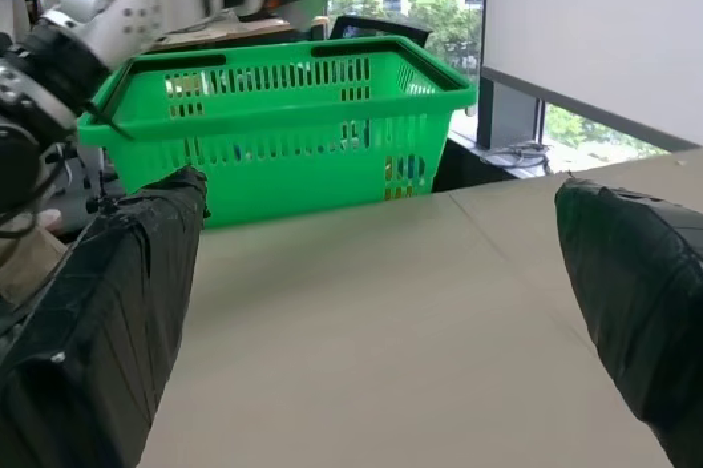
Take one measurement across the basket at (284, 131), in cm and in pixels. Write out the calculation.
Actual span ≈ 33.9 cm
Endpoints: (103, 147), (449, 117)
Span in the image = sqrt((449 - 103)^2 + (147 - 117)^2) = 347 px
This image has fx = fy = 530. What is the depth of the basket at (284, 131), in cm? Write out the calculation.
Depth = focal length * actual span / span in the image = 530 * 33.9 / 347 = 51.8 cm
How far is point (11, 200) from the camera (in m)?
0.330
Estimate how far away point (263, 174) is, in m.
0.540
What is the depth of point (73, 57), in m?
0.357
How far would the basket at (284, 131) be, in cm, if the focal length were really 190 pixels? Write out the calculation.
Depth = focal length * actual span / span in the image = 190 * 33.9 / 347 = 18.6 cm
